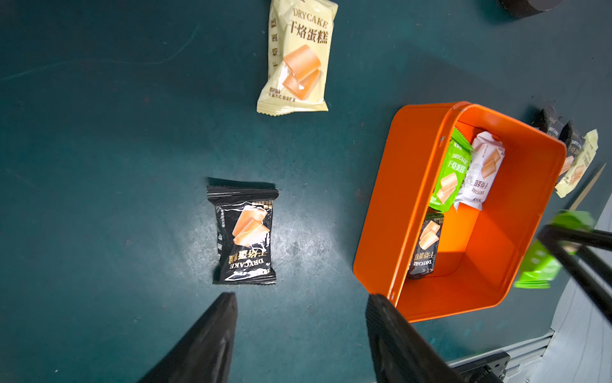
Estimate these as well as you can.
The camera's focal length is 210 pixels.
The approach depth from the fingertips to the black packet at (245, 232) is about 6.8 cm.
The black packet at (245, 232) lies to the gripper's left.
